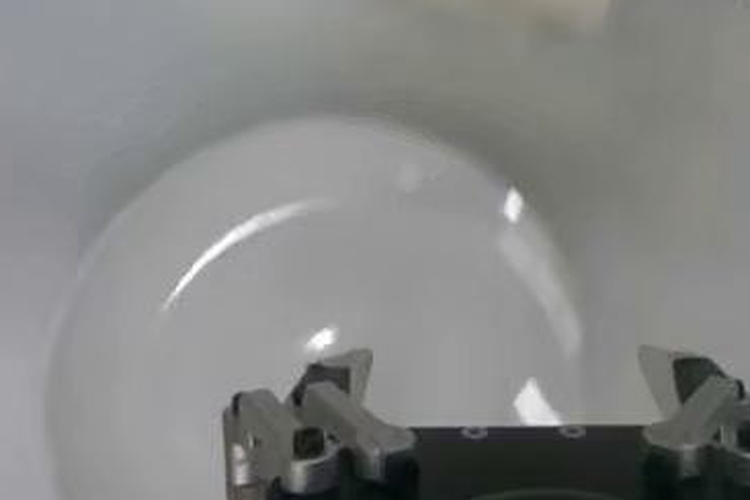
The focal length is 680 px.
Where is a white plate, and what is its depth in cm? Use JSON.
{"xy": [328, 240], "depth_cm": 40.3}
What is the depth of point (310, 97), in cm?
40.1
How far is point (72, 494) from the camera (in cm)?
36.3
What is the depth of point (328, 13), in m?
0.403
